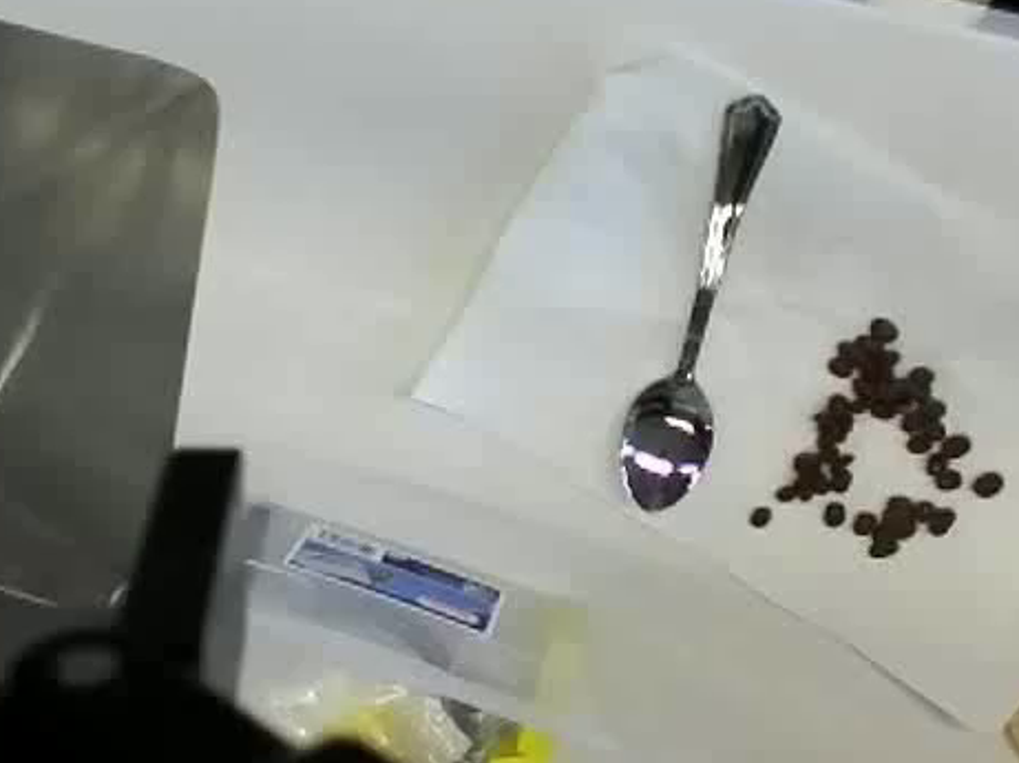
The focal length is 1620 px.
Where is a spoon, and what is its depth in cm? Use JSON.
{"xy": [668, 423], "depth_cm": 63.5}
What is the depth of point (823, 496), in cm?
64.0
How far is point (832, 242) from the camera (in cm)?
59.6
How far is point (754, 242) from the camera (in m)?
0.603
